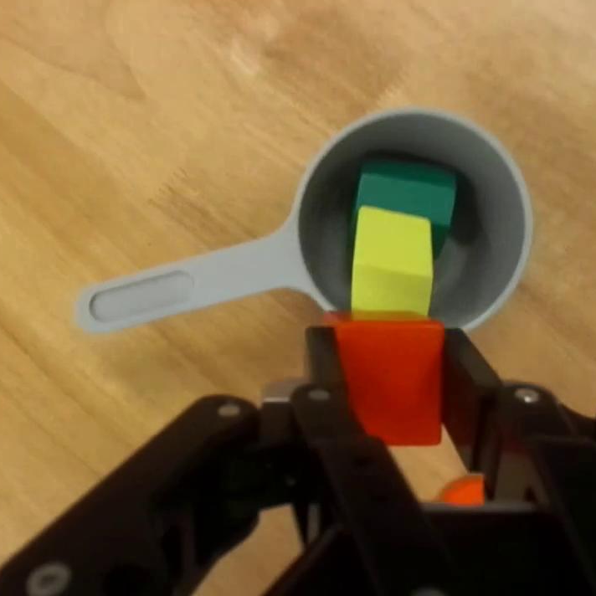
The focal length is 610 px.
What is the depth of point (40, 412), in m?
0.28
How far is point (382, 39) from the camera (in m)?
0.28
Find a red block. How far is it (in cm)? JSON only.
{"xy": [392, 383], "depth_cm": 16.0}
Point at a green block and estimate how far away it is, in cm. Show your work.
Position in the image: (407, 192)
Edge pixels: (356, 190), (454, 212)
Apparent size = sqrt((454 - 356)^2 + (212 - 190)^2) = 100 px
Real size: about 3.8 cm
Depth = focal length * real size / apparent size = 610 * 3.8 / 100 = 23.2 cm
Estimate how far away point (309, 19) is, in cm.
28.2
